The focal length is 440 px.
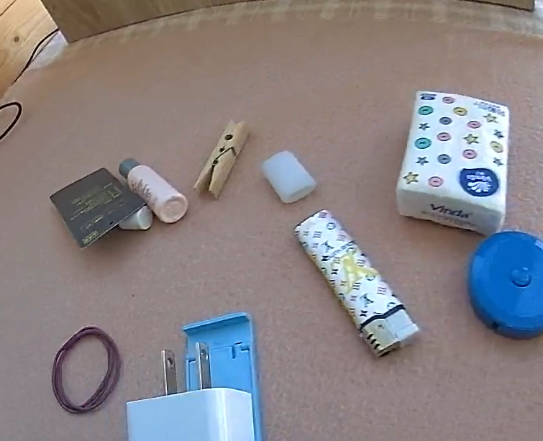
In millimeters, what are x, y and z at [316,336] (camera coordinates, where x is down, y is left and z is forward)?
(54, -22, 206)

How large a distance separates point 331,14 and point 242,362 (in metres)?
0.309

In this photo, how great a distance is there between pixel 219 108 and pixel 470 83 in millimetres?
181

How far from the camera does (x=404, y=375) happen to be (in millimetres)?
183

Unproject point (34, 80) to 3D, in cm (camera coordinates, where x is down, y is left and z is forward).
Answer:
(-20.7, 29.8, 51.8)

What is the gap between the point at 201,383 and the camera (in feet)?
0.665

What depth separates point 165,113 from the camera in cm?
35.1

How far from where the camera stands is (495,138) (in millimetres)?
207

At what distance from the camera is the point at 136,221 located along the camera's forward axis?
10.74 inches

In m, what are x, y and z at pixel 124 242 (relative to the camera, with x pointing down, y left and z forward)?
(0.012, 0.096, 0.283)

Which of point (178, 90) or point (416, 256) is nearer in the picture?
point (416, 256)

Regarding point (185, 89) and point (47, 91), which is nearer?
point (185, 89)

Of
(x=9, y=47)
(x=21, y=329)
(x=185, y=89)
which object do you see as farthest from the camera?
(x=9, y=47)

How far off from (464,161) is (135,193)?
0.665 feet

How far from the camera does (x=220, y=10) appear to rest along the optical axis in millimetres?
432

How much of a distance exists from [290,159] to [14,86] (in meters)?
0.493

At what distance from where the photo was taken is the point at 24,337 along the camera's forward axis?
0.269m

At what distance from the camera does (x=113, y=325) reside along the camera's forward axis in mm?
248

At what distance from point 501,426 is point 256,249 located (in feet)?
0.508

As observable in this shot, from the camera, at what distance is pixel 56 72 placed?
0.502 meters

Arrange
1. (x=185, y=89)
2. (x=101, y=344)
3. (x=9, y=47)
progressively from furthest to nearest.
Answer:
(x=9, y=47) > (x=185, y=89) > (x=101, y=344)

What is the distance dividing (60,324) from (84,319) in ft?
0.069

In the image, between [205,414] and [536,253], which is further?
[536,253]
